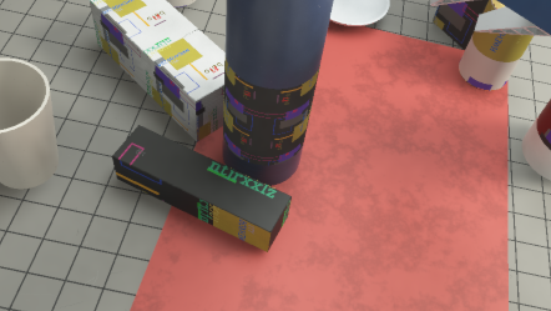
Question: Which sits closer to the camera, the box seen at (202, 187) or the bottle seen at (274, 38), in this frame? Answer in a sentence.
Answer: That's the bottle.

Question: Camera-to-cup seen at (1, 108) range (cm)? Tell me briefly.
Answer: Around 60.5cm.

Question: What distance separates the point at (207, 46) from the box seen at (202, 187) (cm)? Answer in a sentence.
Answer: It's about 17.0cm.

